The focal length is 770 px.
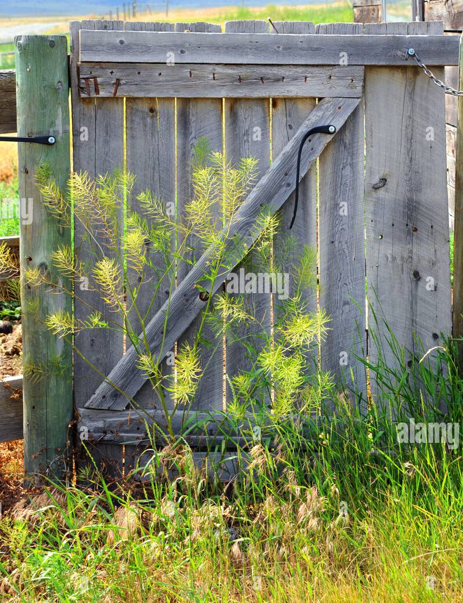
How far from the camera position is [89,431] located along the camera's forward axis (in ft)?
11.1

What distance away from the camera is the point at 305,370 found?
11.1ft

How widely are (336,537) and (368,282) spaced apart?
113 cm

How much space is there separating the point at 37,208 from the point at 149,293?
0.59m

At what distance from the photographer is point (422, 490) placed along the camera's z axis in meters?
2.99

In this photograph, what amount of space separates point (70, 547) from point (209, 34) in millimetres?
2053

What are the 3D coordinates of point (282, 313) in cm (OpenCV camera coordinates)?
(22, 5, 336)

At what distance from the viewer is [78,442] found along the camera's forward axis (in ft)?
11.2

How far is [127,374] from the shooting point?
11.0 feet

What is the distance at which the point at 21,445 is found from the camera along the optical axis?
3.75 m

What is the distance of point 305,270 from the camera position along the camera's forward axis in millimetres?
3179

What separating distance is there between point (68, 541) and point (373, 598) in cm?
124

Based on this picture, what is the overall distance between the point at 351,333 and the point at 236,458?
756 millimetres

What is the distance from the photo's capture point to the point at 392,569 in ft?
8.24

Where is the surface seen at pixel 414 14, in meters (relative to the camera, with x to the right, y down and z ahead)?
(1.71, -2.69, 7.16)

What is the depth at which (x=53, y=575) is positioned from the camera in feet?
8.74

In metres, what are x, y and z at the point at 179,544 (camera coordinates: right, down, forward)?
(-0.19, 0.88, 2.77)

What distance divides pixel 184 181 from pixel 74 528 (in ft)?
4.85
